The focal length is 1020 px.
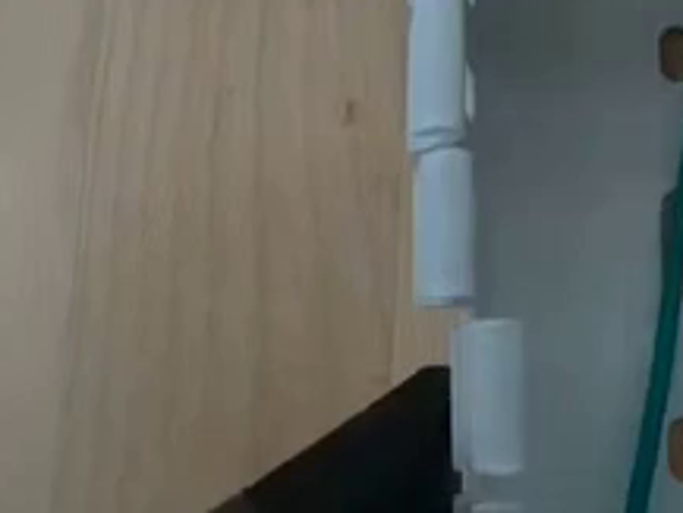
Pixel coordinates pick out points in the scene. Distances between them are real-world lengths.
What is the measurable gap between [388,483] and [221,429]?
5.9cm

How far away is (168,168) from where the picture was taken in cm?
14.3

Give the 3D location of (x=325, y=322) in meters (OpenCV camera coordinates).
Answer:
(-0.001, 0.008, 0.133)

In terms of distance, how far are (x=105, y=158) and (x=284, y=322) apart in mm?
33

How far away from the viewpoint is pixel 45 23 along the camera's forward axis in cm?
15.1

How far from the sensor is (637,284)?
0.113 metres

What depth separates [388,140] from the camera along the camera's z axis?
0.134m

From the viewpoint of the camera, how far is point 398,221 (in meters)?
0.132

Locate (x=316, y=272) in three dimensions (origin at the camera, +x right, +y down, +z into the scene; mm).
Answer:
(-3, 2, 134)

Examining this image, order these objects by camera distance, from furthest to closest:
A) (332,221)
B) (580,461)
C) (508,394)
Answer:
(332,221) → (580,461) → (508,394)

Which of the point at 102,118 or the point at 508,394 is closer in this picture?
the point at 508,394

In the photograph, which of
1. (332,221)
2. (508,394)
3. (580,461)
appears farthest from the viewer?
(332,221)

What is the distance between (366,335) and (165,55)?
4.7cm

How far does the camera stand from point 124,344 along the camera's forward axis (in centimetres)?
14.0

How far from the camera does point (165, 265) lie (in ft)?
0.461

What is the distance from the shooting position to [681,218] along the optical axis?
0.112 meters

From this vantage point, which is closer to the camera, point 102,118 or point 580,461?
point 580,461

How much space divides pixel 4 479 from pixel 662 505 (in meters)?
0.083

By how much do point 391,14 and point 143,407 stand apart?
2.34 inches

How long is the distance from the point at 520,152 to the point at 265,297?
0.038 m

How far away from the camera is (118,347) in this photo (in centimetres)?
14.1

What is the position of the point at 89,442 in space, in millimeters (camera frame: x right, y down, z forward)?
(-30, 23, 140)

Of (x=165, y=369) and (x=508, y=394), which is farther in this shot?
(x=165, y=369)
